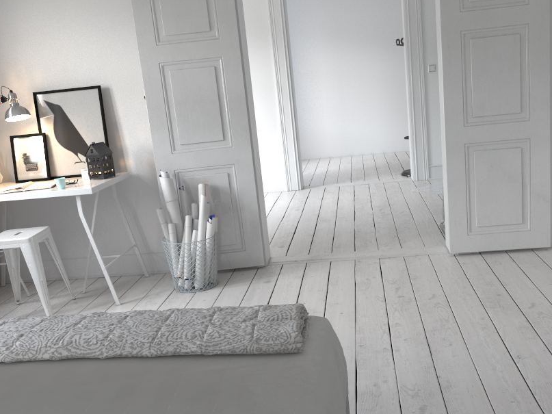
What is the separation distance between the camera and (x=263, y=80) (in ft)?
23.4

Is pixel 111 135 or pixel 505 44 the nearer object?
pixel 505 44

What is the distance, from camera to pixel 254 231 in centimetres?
430

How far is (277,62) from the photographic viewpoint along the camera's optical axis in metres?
7.06

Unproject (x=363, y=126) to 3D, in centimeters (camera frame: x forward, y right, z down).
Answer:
(984, 142, -131)

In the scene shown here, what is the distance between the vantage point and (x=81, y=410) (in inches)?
58.9

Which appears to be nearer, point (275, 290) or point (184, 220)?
point (275, 290)

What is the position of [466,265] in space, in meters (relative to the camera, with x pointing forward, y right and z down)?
(3.96, 1.26, 0.38)

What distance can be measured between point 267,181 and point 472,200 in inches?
142

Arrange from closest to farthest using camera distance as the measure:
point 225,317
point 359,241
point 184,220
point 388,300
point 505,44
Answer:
point 225,317 < point 388,300 < point 505,44 < point 184,220 < point 359,241

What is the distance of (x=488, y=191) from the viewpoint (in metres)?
4.04

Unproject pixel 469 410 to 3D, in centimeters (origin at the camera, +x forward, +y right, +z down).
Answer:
(228, 74, 78)

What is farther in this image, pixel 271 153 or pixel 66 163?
pixel 271 153

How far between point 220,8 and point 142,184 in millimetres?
1340

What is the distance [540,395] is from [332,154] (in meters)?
7.82

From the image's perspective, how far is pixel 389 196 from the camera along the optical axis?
21.1 feet

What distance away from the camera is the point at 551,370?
8.22 feet

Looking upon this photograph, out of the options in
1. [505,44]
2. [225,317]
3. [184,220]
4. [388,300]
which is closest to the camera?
[225,317]

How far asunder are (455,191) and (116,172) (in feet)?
7.82

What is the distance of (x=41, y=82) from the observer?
14.2ft

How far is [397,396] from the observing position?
244 centimetres

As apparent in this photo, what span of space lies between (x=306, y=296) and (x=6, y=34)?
276cm

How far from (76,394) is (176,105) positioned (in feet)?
9.20
